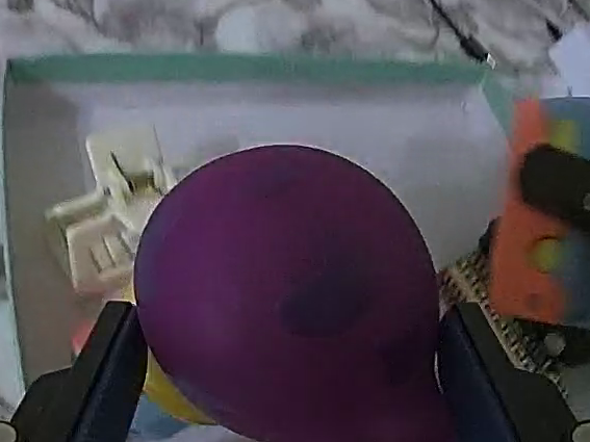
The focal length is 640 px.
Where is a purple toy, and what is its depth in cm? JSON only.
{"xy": [286, 289], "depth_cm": 10.1}
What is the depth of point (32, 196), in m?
0.215
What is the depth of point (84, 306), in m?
0.200
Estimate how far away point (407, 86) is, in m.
0.303
